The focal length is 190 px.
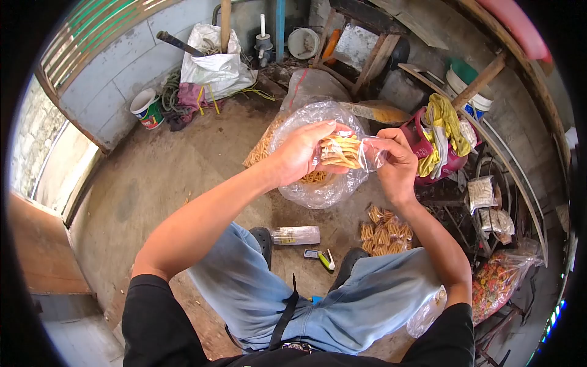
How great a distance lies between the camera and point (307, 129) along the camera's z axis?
264 millimetres

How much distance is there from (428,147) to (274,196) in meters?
0.633

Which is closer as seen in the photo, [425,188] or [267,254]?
[267,254]

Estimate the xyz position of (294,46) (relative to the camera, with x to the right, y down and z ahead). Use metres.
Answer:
(-0.010, -1.072, 1.091)

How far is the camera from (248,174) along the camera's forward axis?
249 millimetres

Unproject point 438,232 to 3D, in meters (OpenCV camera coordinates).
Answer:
(0.245, 0.071, 0.250)

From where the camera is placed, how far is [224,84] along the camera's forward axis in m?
0.852

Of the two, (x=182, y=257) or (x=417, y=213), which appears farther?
(x=417, y=213)

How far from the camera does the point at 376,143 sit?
254 mm

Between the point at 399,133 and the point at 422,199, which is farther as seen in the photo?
the point at 422,199

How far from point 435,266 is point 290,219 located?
0.594m

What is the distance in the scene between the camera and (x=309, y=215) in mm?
797

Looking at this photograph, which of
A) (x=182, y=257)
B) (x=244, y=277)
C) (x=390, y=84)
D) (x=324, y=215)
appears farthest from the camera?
(x=390, y=84)

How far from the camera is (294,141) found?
0.248 meters

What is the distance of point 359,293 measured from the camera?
0.378 meters

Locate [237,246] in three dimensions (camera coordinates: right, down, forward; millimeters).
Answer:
(-103, 98, 309)

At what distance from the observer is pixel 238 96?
937mm

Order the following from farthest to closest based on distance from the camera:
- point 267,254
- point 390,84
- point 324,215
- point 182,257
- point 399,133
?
point 390,84, point 324,215, point 267,254, point 399,133, point 182,257

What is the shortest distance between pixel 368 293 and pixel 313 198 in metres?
0.372

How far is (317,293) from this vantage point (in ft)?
2.283

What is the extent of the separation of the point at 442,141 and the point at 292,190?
0.584 metres

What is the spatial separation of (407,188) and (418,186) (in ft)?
2.812

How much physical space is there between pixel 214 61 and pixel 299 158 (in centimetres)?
77.0
